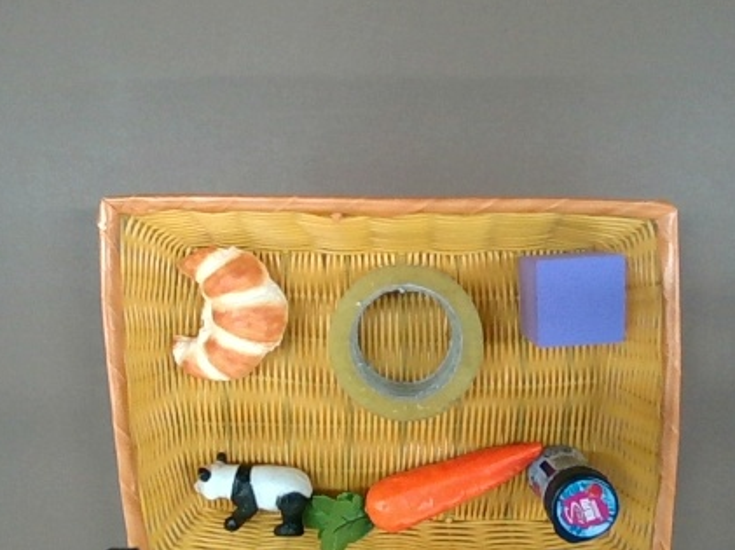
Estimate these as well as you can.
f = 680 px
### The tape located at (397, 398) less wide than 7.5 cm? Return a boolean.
False

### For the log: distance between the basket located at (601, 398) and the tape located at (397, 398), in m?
0.167 m.

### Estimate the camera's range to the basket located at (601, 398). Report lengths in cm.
53.0 cm.

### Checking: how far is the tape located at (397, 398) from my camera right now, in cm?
48.7 cm.

